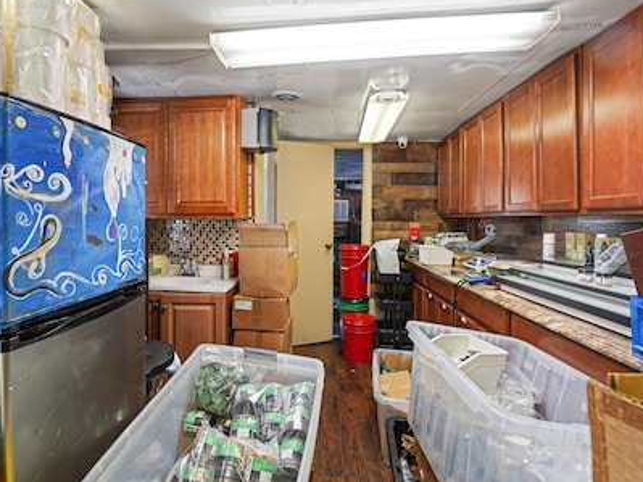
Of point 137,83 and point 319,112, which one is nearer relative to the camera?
point 137,83

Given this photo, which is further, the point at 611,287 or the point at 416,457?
the point at 611,287

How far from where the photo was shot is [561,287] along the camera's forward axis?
2020 millimetres

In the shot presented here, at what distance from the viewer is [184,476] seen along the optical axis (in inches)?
33.5

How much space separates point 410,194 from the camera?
14.0 feet

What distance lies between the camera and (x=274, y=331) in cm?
265

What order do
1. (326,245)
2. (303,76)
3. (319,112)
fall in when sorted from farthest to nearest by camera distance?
(326,245) → (319,112) → (303,76)

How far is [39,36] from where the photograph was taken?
83 centimetres

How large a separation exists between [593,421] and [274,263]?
2.28 m

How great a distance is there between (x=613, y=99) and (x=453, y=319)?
1.64 metres

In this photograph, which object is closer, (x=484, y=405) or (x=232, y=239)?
(x=484, y=405)

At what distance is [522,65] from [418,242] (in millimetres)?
2212

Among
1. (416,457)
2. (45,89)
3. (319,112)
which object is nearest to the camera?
(45,89)

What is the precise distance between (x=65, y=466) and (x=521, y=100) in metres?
3.10

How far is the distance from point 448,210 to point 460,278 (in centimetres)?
143

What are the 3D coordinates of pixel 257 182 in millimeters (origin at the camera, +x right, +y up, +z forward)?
(-628, 562, 3139)

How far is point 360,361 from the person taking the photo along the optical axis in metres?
3.46

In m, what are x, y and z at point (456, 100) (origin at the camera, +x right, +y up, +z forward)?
(1.09, 1.17, 2.80)

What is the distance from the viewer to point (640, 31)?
1585mm

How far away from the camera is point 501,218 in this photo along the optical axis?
3.66 metres

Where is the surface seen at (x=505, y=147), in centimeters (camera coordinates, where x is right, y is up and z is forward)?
(144, 76, 277)

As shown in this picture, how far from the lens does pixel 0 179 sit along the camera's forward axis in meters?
0.68

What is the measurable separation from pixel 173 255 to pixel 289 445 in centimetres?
254
